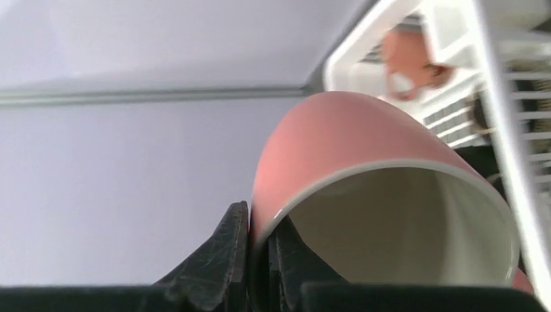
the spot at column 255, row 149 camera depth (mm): 1106
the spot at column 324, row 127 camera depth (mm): 132
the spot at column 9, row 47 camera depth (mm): 811
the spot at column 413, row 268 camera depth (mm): 161
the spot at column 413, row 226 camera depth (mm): 167
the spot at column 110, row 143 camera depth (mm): 1001
